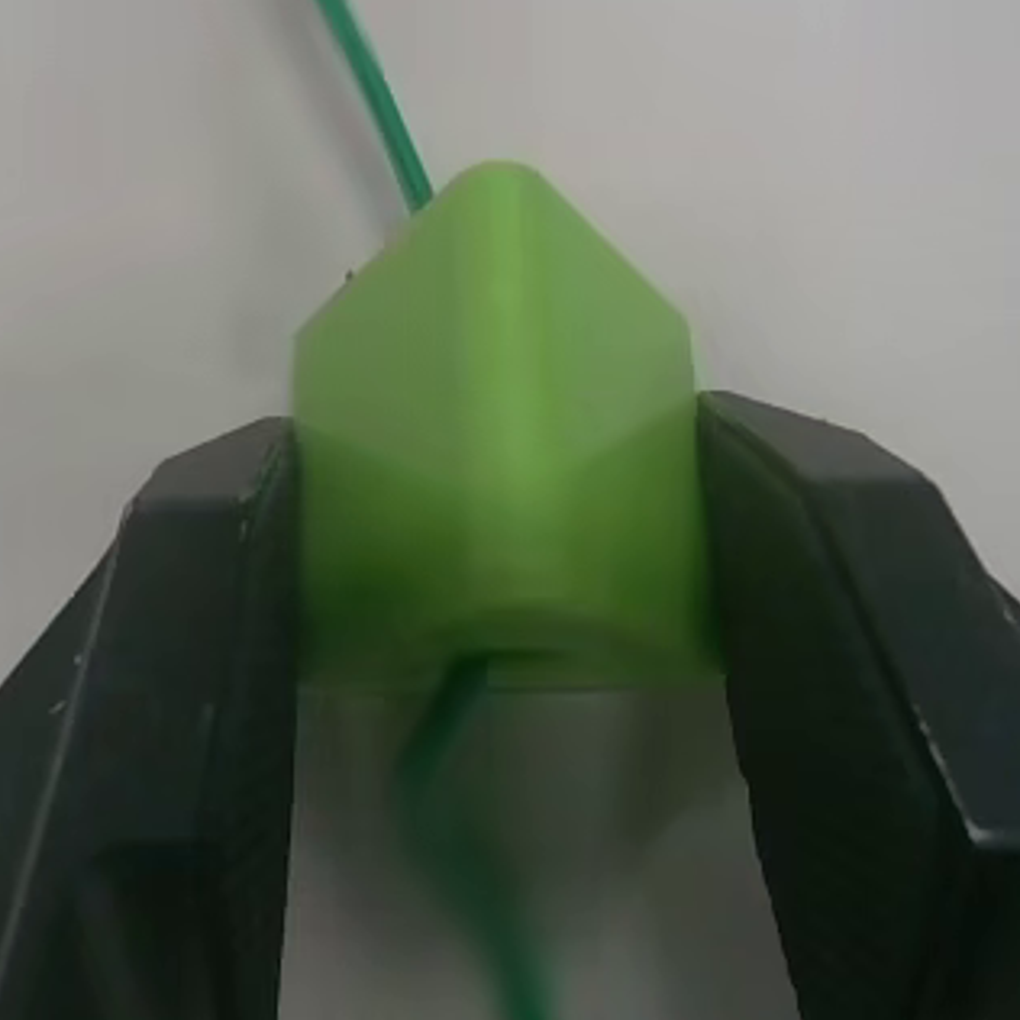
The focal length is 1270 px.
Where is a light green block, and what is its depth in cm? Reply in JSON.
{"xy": [495, 388], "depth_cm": 8.1}
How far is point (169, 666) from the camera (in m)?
0.065
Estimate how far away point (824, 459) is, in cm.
7.8
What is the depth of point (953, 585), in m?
0.067
